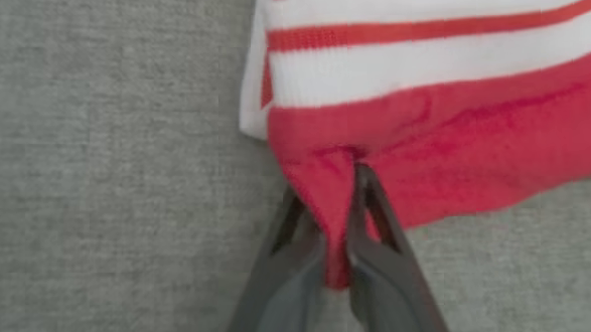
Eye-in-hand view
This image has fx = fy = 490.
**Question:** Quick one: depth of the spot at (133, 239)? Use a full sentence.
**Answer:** The camera's distance to the spot at (133, 239) comes out to 9.6 centimetres.

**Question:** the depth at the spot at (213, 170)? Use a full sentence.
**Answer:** From where the picture was taken, the spot at (213, 170) is about 10.2 centimetres away.

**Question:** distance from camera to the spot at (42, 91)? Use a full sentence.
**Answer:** The spot at (42, 91) sits 9.7 centimetres from the camera.

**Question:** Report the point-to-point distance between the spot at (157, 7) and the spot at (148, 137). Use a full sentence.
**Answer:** As the crow flies, the spot at (157, 7) to the spot at (148, 137) is 2.8 centimetres.

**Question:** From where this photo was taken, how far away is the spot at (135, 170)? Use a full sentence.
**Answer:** The spot at (135, 170) has a depth from the camera of 9.8 centimetres.

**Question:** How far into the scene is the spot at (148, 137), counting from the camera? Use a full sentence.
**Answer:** The camera sees the spot at (148, 137) at a depth of 10.0 centimetres.

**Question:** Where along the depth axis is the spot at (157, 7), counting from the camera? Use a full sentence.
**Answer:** Seen from the camera, the spot at (157, 7) lies at a depth of 10.5 centimetres.

